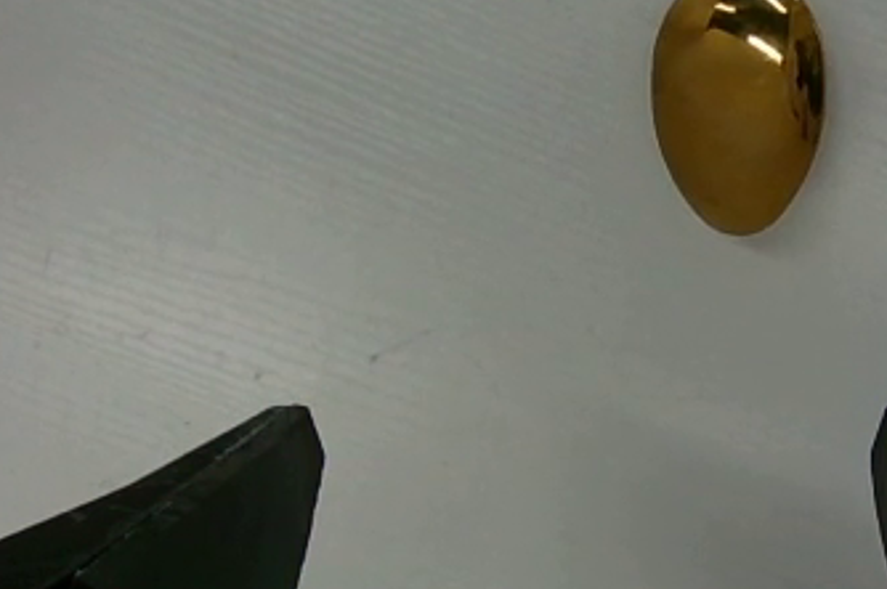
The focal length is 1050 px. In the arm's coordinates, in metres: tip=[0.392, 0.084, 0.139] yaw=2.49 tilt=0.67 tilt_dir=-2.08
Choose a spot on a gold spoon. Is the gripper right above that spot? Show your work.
Gold spoon: pixel (742, 131)
Going straight down, the gripper lands at: (653, 264)
Gap right in the image ≈ 0.023 m
Gap up in the image ≈ 0.036 m
Image right, in the arm's axes = (cos(yaw), sin(yaw)) = (cos(2.49), sin(2.49)) = (-0.795, 0.606)
Image up, in the arm's axes = (-sin(yaw), cos(yaw)) = (-0.606, -0.795)
Move = gap right × image right + gap up × image up = 0.023 × (-0.795, 0.606) + 0.036 × (-0.606, -0.795) = (-0.040, -0.015) m
New position = tip + move = (0.392, 0.084) + (-0.040, -0.015) = (0.352, 0.069) m
Length of the move = √((-0.040)² + (-0.015)²) = 0.043 m
Lined up (within 0.02 m)? 0.043 ≥ 0.02, so no
